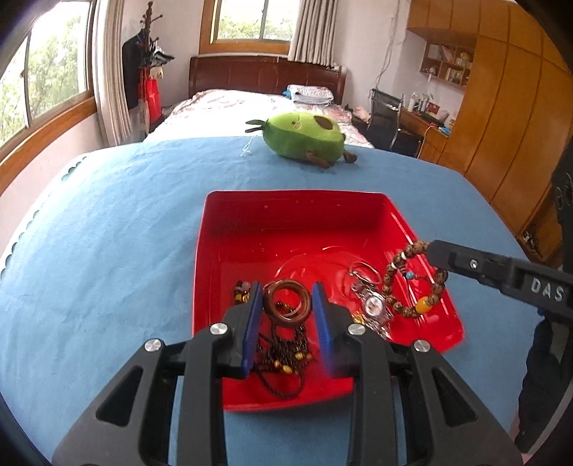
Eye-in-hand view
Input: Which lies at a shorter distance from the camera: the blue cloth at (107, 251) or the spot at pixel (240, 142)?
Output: the blue cloth at (107, 251)
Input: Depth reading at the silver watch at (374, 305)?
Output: around 0.228 m
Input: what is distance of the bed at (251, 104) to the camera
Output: around 1.816 m
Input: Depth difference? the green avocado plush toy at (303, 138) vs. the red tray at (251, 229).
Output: around 0.115 m
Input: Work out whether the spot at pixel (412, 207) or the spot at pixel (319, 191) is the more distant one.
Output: the spot at pixel (412, 207)
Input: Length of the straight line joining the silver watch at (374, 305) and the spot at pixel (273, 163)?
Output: around 0.340 m
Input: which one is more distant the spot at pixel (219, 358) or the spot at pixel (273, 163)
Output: the spot at pixel (273, 163)
